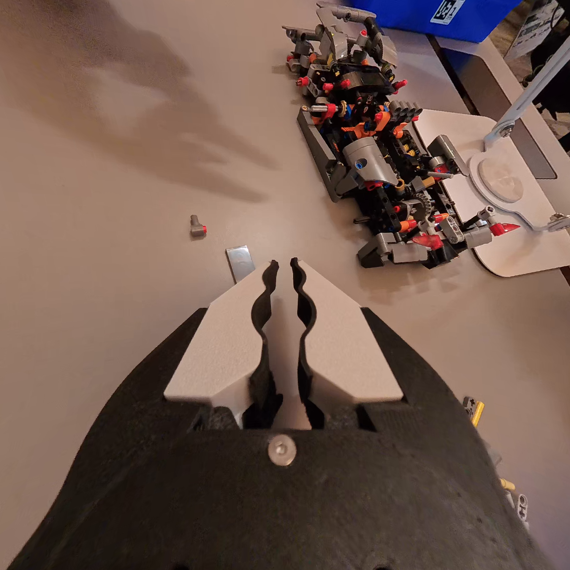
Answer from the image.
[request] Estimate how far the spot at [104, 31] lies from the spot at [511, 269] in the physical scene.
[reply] Around 44.5 cm.
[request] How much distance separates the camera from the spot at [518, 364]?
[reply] Around 21.3 cm.
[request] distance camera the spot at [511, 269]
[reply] Around 24.6 cm.
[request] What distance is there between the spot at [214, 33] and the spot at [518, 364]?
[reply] Around 43.7 cm.
